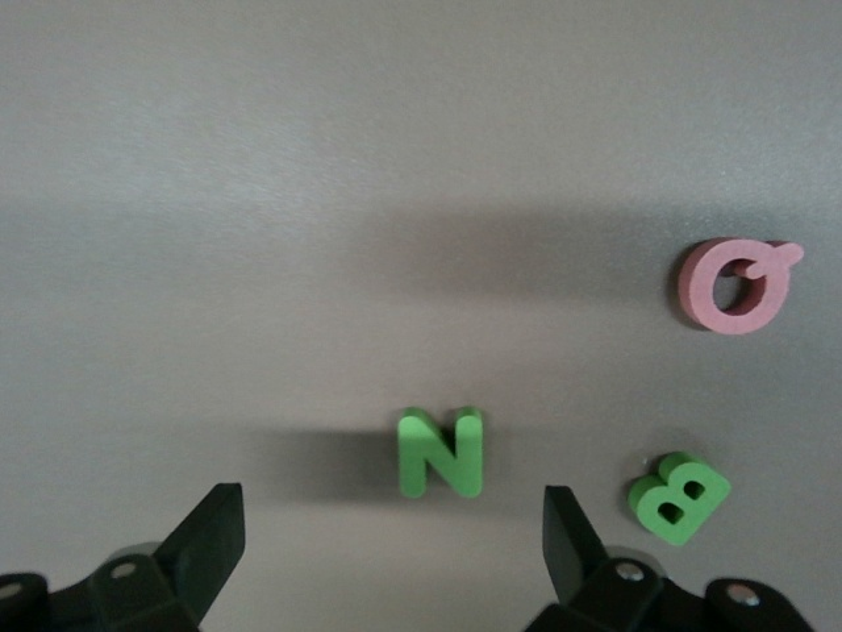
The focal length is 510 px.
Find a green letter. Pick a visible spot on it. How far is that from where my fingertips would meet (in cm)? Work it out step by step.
Where the fingertips would meet: pixel (393, 514), depth ≈ 16.4 cm
Green letter: pixel (422, 447), depth ≈ 18.2 cm
Forward = object depth − fingertip depth = 18.2 − 16.4 = 1.8 cm
Right of the fingertips ≈ 1.0 cm
Down from the fingertips ≈ -1.8 cm
Total distance = √(forward² + right² + down²) = √(1.8² + 1.0² + (-1.8)²) = 2.7 cm
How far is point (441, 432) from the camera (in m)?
0.19
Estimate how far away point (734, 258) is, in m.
0.17
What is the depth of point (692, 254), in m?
0.17
